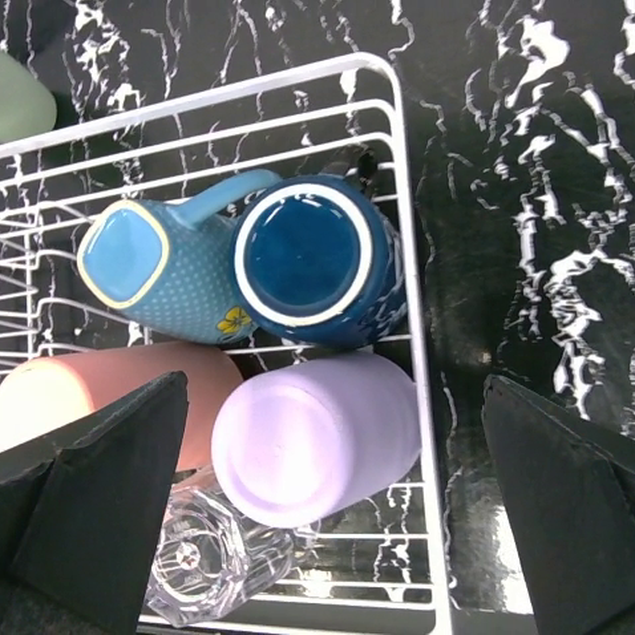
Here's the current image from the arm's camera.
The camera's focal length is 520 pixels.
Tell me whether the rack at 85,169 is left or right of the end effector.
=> Left, judging by the image.
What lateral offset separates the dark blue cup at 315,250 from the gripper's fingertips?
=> That's 0.3 inches to the left.
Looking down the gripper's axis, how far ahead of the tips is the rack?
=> I'd say 11.4 inches.
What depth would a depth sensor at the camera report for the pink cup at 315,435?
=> The camera is 7.8 inches from the pink cup at 315,435.
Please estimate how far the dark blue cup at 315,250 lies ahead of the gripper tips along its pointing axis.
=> 4.3 inches.
